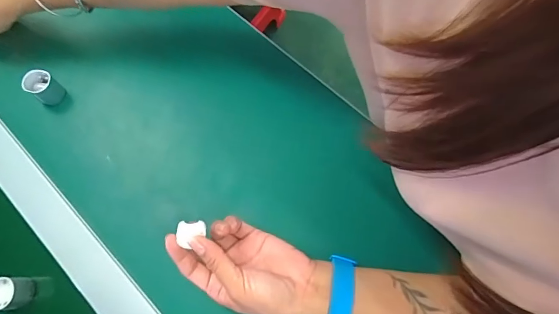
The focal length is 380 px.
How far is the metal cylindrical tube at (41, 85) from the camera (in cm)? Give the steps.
Edge pixels: (25, 73), (63, 100)
Physical size ≈ 5.4 cm
Size in the image = √((63 − 25)² + (100 − 73)²) = 47 px
Depth = focal length × physical size / size in the image = 380 × 5.4 / 47 = 43.7 cm
